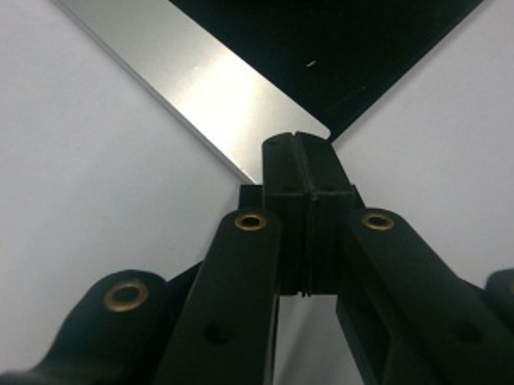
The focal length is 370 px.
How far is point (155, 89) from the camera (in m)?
0.127
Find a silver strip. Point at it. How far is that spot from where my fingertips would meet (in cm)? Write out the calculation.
Where the fingertips would meet: at (284, 165), depth: about 10.8 cm
Silver strip: at (234, 109), depth: about 11.7 cm
Forward = object depth - fingertip depth = 11.7 - 10.8 = 0.9 cm
Right of the fingertips: about -1.5 cm
Down from the fingertips: about -1.8 cm
Straight-line distance = sqrt(forward^2 + right^2 + down^2) = sqrt(0.9^2 + (-1.5)^2 + (-1.8)^2) = 2.5 cm
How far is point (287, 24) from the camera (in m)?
0.132
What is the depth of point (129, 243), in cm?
10.6
